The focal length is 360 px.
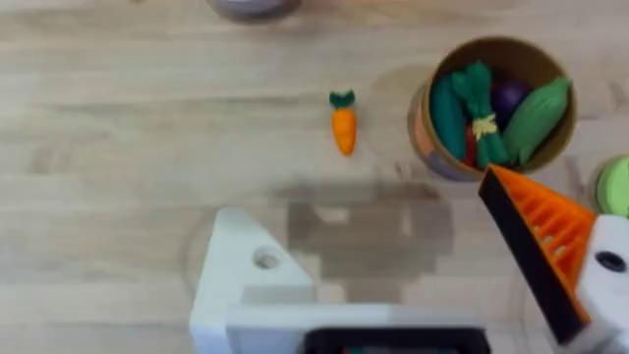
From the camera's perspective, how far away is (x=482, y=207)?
0.426m

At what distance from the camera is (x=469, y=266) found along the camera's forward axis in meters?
0.412

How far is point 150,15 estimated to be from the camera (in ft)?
1.678

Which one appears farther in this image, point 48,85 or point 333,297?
point 48,85

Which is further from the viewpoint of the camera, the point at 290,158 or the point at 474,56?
the point at 290,158

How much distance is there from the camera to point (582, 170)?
42.9 cm

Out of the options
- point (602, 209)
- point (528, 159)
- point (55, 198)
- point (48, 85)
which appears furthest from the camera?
point (48, 85)

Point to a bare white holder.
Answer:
(247, 270)

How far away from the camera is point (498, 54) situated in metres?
0.383

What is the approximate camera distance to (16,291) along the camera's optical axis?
1.412 feet

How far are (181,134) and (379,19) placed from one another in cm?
30.9

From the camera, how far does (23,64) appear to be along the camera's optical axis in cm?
50.3

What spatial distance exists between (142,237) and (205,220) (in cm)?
7.9

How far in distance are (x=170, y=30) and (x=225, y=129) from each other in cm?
17.3

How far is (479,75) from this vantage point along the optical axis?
0.369m

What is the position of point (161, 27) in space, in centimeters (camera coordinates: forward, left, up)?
(50.6, 21.2, 21.7)

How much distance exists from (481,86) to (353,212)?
0.195 m

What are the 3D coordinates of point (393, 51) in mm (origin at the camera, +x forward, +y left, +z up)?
(477, -109, 172)
